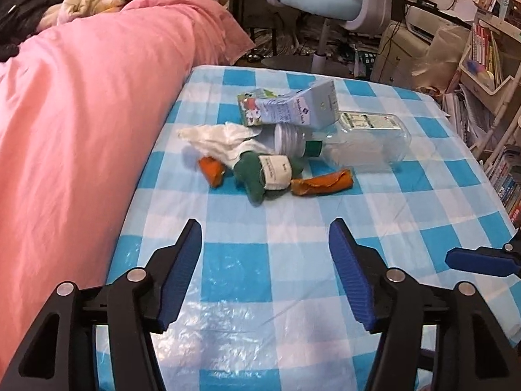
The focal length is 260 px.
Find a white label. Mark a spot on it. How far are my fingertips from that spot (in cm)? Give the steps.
Where the fingertips would meet: at (263, 226), depth ≈ 13.1 cm
White label: at (265, 173), depth ≈ 25.1 cm
Ahead = object depth - fingertip depth = 25.1 - 13.1 = 12.0 cm
Right of the fingertips ≈ 0.2 cm
Down from the fingertips ≈ -2.0 cm
Distance = √(ahead² + right² + down²) = √(12.0² + 0.2² + (-2.0)²) = 12.2 cm
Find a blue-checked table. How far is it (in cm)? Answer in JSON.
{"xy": [265, 263], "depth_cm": 20.8}
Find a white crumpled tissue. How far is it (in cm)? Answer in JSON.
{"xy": [215, 136], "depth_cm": 29.0}
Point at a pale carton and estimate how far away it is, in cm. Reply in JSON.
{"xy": [307, 106], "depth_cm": 24.3}
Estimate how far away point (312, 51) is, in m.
1.49
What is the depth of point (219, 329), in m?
0.16
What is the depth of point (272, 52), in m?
1.48
